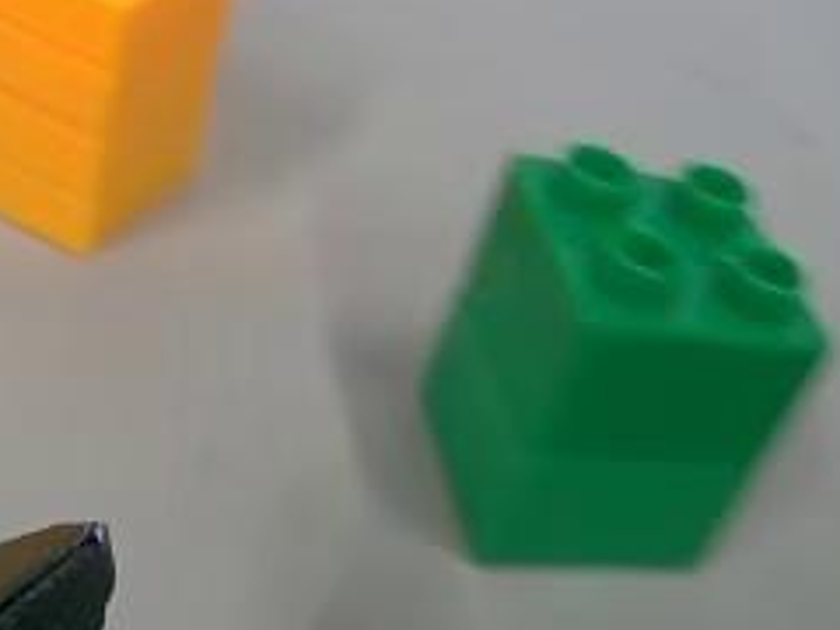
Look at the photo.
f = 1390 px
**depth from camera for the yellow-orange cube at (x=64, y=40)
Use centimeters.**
16.5 cm

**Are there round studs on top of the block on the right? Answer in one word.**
Yes

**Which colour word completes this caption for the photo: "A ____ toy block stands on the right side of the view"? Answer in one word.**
Green

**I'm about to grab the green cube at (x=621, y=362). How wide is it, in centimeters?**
4.1 cm

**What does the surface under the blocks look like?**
plain, smooth and grey

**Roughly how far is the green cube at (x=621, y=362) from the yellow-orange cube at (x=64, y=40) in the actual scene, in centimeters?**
7.8 cm

